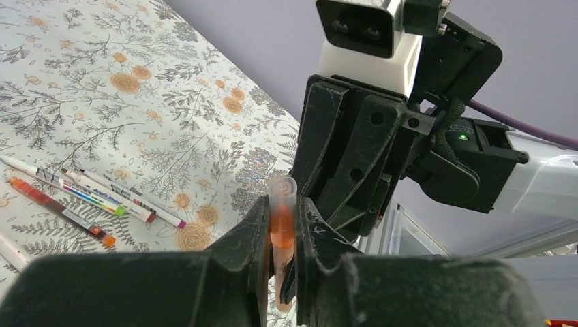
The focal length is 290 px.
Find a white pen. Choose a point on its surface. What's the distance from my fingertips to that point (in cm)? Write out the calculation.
Where the fingertips would meet: pixel (286, 203), depth: about 14.9 cm
White pen: pixel (107, 183), depth: about 33.8 cm
Forward = object depth - fingertip depth = 33.8 - 14.9 = 18.9 cm
Right of the fingertips: about -21.1 cm
Down from the fingertips: about 0.1 cm
Straight-line distance = sqrt(forward^2 + right^2 + down^2) = sqrt(18.9^2 + (-21.1)^2 + 0.1^2) = 28.3 cm
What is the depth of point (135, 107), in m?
0.43
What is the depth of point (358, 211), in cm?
19.4
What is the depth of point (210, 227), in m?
0.39
